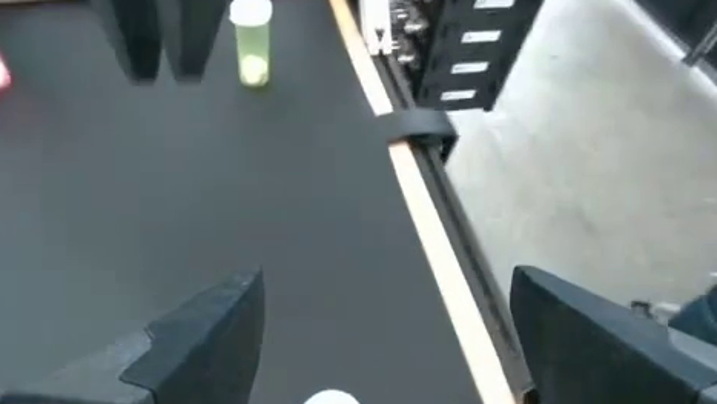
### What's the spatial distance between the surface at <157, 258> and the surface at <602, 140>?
I'd say 1458 mm.

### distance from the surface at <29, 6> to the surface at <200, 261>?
Looks like 294 mm.

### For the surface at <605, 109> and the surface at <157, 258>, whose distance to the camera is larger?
The surface at <605, 109> is farther.

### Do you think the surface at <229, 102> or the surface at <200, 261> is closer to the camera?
the surface at <200, 261>

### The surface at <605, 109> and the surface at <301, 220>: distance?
1505 mm or so.

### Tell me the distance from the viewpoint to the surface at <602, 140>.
The camera is 1469 mm from the surface at <602, 140>.

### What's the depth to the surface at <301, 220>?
Approximately 316 mm.

